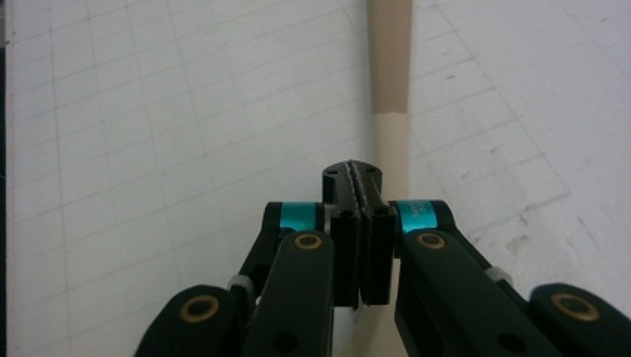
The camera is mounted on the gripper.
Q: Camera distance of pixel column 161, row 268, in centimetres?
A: about 13.5 cm
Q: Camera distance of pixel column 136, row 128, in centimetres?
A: about 16.2 cm
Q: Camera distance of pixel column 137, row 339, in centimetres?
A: about 12.6 cm
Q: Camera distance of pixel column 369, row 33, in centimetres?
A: about 17.2 cm
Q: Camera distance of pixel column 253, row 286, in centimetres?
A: about 6.9 cm
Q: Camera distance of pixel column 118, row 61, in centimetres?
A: about 17.9 cm
